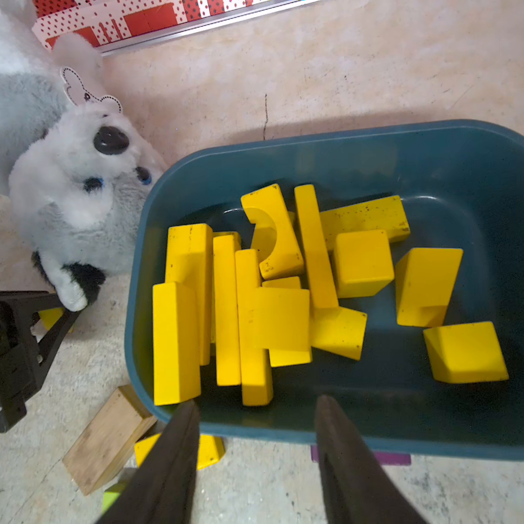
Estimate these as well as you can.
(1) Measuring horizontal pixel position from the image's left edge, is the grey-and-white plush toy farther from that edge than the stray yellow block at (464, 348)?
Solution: No.
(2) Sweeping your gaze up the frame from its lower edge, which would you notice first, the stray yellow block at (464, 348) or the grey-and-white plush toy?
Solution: The stray yellow block.
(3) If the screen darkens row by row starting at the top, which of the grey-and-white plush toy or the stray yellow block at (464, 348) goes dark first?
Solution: The grey-and-white plush toy.
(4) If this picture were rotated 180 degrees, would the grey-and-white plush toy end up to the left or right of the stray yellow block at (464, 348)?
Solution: Right.
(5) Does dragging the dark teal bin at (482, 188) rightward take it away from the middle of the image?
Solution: Yes.
